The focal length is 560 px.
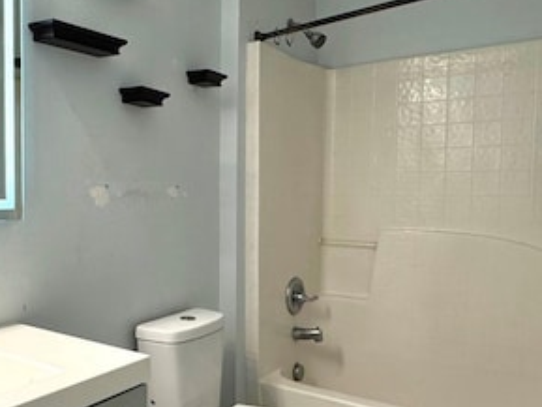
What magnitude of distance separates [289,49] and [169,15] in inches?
34.5

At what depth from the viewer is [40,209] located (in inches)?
58.5

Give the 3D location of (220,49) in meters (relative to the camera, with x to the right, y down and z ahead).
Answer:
(-0.22, -0.63, 2.32)

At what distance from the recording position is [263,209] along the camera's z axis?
94.2 inches

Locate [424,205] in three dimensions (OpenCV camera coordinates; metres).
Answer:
(0.69, 0.02, 2.84)

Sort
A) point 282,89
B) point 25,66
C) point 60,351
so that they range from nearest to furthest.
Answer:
point 60,351, point 25,66, point 282,89

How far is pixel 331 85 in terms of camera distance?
9.99 ft

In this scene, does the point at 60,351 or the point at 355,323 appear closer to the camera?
the point at 60,351

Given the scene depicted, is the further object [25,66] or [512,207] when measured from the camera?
[512,207]

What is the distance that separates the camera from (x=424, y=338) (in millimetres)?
2771

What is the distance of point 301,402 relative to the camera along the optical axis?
2.31m

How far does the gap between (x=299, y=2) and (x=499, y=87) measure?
996 millimetres

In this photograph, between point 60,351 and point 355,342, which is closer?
point 60,351

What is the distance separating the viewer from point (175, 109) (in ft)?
6.70

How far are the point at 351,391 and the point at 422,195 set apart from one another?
1.00 m

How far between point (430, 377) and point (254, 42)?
1720 mm

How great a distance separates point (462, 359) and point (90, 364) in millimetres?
2034

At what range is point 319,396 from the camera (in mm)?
2276

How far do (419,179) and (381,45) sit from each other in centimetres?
71

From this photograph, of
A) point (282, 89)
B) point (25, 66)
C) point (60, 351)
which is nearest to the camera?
point (60, 351)

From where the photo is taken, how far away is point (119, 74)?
5.80ft

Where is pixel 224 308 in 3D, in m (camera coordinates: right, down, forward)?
(-0.21, 0.44, 2.31)

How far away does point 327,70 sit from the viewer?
120 inches
